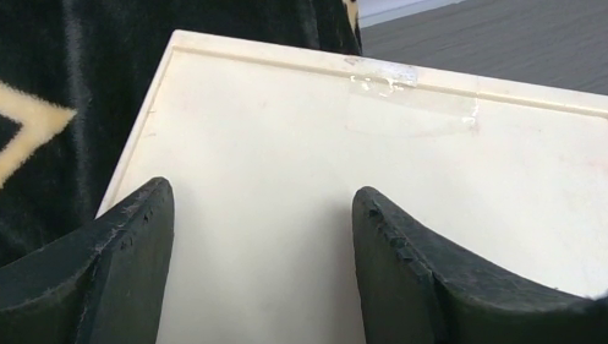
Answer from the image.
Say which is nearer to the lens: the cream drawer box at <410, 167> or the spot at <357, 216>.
the spot at <357, 216>
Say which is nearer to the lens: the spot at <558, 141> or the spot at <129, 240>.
the spot at <129, 240>
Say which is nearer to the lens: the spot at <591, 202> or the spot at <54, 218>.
the spot at <591, 202>
